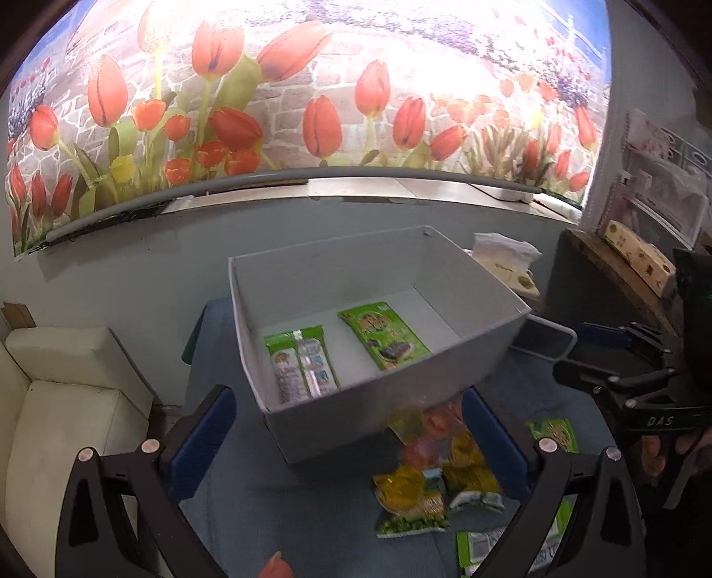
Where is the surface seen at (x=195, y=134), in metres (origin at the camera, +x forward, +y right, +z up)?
(0.294, -0.229, 0.253)

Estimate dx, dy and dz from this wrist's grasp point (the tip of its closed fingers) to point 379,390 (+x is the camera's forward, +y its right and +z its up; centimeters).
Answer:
(7.4, 2.2, -3.0)

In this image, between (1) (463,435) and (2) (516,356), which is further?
(2) (516,356)

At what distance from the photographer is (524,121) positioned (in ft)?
1.259

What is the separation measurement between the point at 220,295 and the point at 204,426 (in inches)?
19.51

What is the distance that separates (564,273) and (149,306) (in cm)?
115.9

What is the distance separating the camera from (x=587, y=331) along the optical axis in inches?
7.24

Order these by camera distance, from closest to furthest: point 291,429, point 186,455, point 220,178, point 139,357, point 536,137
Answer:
point 186,455 < point 291,429 < point 220,178 < point 536,137 < point 139,357

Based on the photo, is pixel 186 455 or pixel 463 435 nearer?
pixel 186 455

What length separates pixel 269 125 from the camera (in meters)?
0.322

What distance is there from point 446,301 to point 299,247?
8.88 inches

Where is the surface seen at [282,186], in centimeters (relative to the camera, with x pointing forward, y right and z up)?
(47.0, -13.0, 22.9)

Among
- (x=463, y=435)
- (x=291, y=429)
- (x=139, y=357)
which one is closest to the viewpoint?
(x=291, y=429)

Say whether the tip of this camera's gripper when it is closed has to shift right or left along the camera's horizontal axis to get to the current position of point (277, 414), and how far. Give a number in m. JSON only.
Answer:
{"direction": "left", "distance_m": 0.048}

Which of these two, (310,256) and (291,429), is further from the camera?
(310,256)

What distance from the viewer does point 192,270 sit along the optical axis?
47.1 cm

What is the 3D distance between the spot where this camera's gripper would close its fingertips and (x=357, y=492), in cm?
17.0

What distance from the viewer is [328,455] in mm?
249

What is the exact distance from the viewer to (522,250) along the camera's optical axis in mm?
353

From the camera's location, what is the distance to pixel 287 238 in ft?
1.556

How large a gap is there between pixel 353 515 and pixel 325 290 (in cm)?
28.3

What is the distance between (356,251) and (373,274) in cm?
5.1

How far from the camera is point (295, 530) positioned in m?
0.186

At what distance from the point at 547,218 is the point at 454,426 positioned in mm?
589

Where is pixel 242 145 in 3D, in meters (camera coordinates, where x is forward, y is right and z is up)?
(0.330, -0.161, 0.239)

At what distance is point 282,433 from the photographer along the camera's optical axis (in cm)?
18.7

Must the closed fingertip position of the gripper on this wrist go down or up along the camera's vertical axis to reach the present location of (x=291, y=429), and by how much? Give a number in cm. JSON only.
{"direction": "down", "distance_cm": 5.6}
